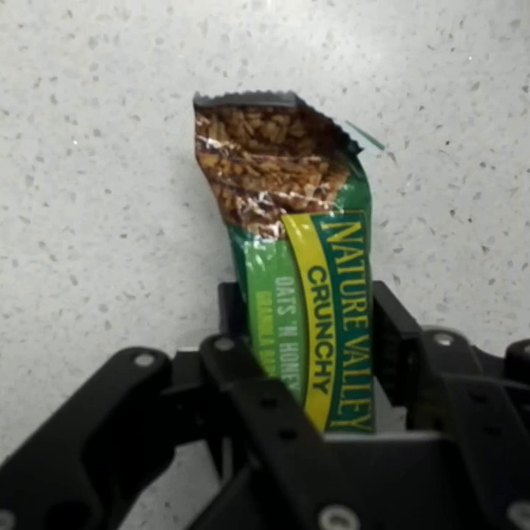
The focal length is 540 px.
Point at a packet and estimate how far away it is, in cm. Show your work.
Location: (277, 153)
Endpoints: (237, 273), (369, 244)
Span in the image = √((369 - 237)² + (273 - 244)²) = 135 px
True span ≈ 3.8 cm
Distance = focal length × true span / span in the image = 540 × 3.8 / 135 = 15.2 cm
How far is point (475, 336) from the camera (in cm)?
19.2
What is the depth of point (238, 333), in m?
0.151
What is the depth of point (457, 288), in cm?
19.1
